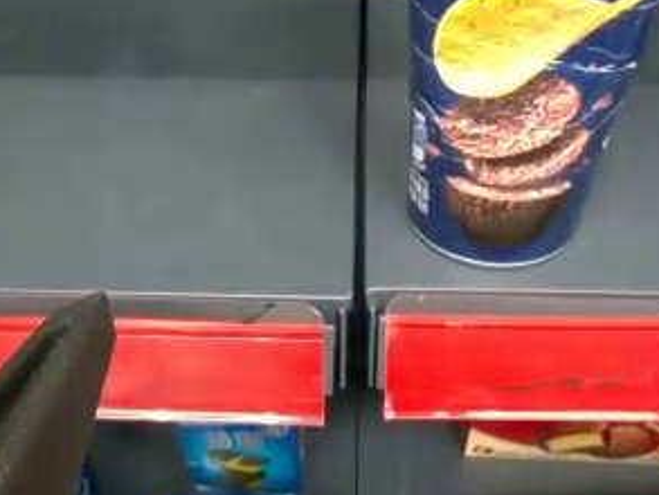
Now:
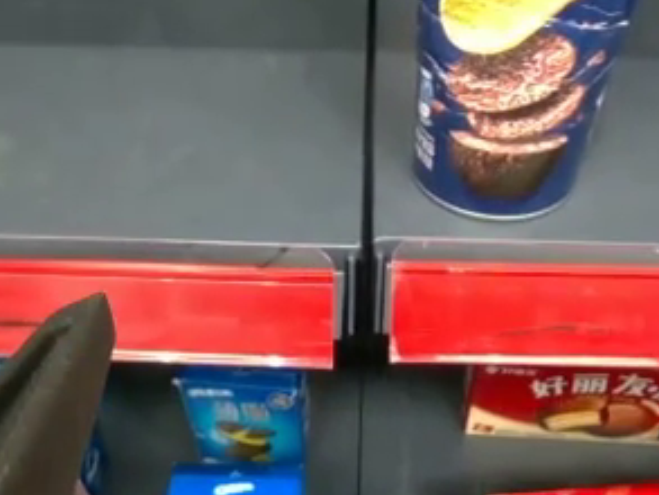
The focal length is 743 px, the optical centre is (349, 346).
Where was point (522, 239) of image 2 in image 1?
[524, 288]
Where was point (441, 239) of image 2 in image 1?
[438, 290]
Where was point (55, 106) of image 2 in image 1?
[29, 144]
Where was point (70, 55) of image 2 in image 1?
[46, 87]
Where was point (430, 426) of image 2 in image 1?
[429, 448]
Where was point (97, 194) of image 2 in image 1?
[73, 242]
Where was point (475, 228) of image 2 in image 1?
[473, 276]
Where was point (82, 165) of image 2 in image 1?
[57, 209]
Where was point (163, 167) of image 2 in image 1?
[142, 211]
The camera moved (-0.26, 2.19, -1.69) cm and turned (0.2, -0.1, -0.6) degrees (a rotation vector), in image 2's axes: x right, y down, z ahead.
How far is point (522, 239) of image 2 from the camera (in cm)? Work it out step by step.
Same point in image 1: (524, 288)
Lens distortion: small
Without the rotation = (524, 288) rotated by (-0.2, 0.1, 0.6) degrees = (526, 292)
Shift in y = 292 - 239 = 53 px
Pixels from centre = 292 - 346 = -54 px
Depth = (focal length * move down - pixels from centre * move ahead) / shift = (743 * 2.19 - (-54) * (-1.69)) / 53 = (1627.17 - 91.26) / 53 = 1535.91 / 53 = 29.0 cm
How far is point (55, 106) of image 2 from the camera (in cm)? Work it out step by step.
Same point in image 1: (29, 144)
Lens distortion: small
Without the rotation = (29, 144) rotated by (-0.2, 0.1, 0.6) degrees = (33, 144)
Shift in y = 144 - 106 = 38 px
Pixels from centre = 144 - 346 = -202 px
Depth = (focal length * move down - pixels from centre * move ahead) / shift = (743 * 2.19 - (-202) * (-1.69)) / 38 = (1627.17 - 341.38) / 38 = 1285.79 / 38 = 33.8 cm
